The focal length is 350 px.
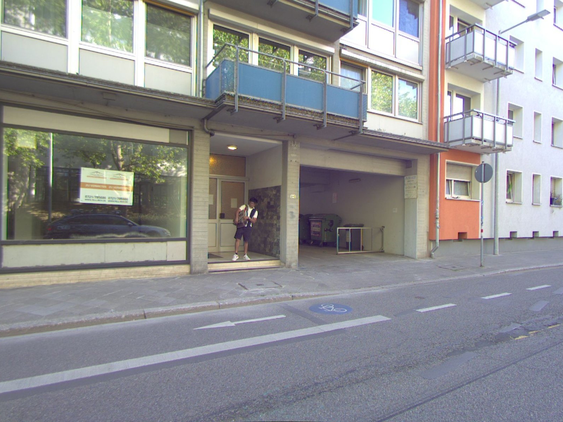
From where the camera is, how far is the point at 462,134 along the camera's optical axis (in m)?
11.7

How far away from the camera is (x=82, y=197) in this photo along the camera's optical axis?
23.6 feet

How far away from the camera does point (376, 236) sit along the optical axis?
13.8m

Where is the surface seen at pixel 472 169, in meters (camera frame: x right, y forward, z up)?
(6.19, 11.17, 1.30)

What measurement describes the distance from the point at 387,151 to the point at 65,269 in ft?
31.1

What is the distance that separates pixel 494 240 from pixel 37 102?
52.2ft

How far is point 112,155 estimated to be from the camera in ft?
33.0

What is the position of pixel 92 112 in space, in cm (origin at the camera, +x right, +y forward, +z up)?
(-395, 732, 199)

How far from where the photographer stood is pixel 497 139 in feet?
40.4

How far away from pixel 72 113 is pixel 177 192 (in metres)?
2.74

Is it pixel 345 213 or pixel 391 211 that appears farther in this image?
pixel 345 213

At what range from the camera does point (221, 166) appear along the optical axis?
11126mm

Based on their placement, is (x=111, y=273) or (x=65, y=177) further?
(x=65, y=177)

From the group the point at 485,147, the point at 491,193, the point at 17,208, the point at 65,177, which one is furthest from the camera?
the point at 65,177

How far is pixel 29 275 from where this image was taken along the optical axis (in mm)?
6716

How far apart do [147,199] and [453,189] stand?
1202cm

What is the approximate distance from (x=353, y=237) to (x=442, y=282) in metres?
6.17

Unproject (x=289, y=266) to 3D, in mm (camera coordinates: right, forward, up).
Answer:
(206, 9341, -1438)

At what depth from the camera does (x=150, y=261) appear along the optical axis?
7.79 m

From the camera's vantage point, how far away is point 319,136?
32.9 feet

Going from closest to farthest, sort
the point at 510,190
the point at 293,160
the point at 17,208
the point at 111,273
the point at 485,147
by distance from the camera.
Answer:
the point at 111,273
the point at 293,160
the point at 17,208
the point at 485,147
the point at 510,190

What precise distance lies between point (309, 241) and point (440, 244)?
560 cm
